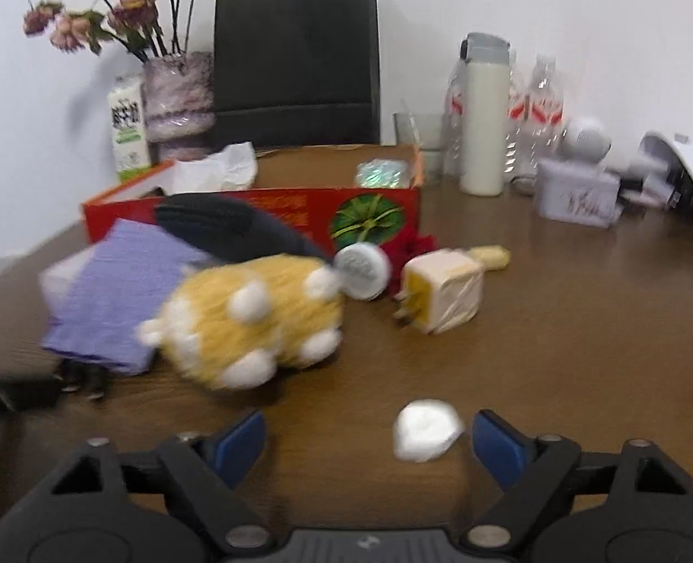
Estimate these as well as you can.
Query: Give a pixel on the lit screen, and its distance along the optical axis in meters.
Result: I don't see a lit screen.
Query: Of the surface at <274, 81> and the brown counter @ <590, 318>, which one is farther from the camera? Answer in a sentence.
Result: Of the pair the brown counter @ <590, 318> and the surface at <274, 81>, the one farther out is the surface at <274, 81>.
